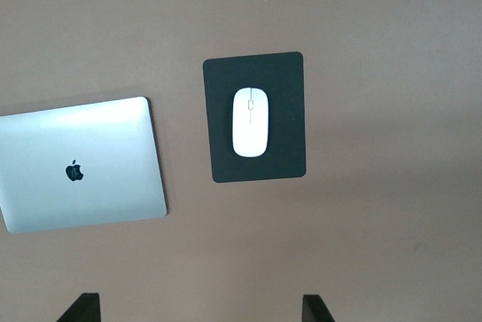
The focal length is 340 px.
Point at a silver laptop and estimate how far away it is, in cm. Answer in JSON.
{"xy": [76, 165], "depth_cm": 60.1}
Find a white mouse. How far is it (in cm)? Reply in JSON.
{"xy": [250, 129], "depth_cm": 55.8}
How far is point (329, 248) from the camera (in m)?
0.635
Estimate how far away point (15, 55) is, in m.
0.568
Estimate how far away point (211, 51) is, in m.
0.559
